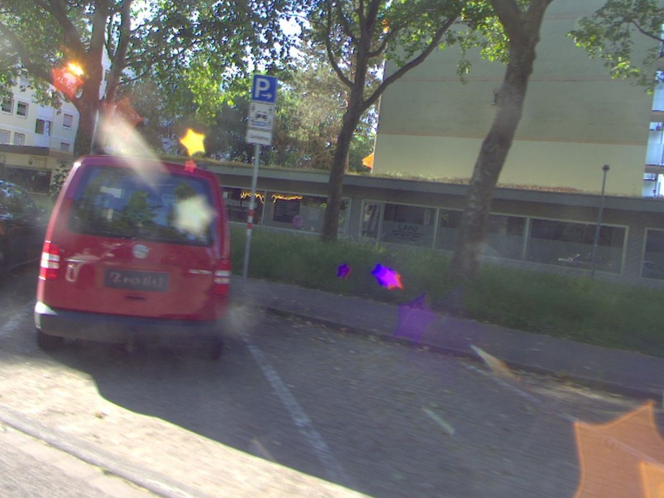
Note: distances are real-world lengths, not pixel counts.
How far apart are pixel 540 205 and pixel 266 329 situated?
21401mm

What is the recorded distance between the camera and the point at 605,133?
2790cm

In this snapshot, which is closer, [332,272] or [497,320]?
[497,320]

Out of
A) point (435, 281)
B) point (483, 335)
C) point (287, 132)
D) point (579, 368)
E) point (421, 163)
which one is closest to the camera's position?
point (579, 368)

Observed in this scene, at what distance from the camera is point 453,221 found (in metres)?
33.9

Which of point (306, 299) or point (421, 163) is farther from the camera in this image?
point (421, 163)

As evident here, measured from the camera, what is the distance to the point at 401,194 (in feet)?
96.2

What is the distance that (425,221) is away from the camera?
29.4 meters

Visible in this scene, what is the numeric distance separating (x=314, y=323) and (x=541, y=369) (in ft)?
9.39

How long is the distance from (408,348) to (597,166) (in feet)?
76.8

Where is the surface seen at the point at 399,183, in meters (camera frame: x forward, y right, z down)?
(27.36, 2.95, -2.82)

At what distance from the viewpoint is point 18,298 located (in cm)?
761

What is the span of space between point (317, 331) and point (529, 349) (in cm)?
274

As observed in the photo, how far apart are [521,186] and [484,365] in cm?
1985

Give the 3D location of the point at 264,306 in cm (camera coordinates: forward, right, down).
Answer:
(895, -101, 82)

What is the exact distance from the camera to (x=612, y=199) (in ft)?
79.4

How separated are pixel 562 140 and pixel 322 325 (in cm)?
2357

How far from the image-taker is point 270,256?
13.1 m

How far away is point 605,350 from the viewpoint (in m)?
8.94

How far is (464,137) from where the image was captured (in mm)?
30160

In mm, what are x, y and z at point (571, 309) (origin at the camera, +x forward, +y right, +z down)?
(11141, 4154, 1011)

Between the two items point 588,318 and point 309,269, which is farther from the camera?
point 309,269

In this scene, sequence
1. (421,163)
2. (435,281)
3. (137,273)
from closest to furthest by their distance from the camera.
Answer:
1. (137,273)
2. (435,281)
3. (421,163)
